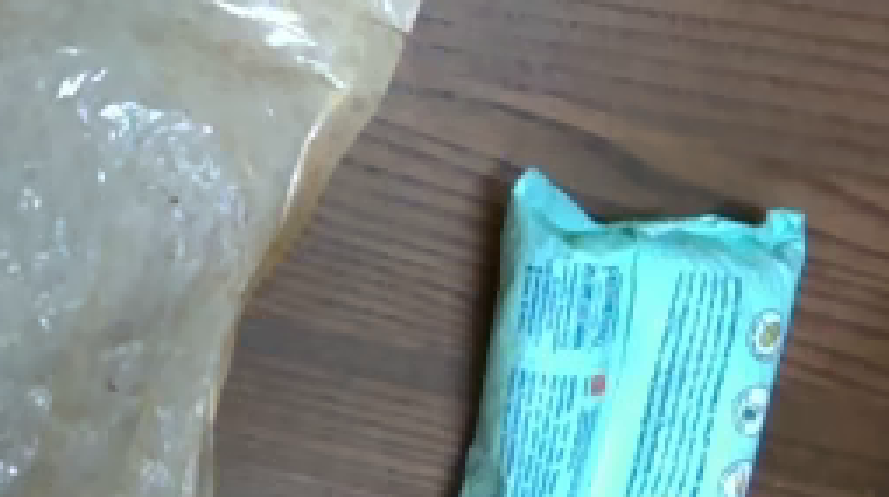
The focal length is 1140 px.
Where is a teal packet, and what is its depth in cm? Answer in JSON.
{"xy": [645, 302], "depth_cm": 27.5}
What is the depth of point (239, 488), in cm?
29.5
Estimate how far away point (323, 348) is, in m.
0.295
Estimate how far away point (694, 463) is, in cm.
28.4
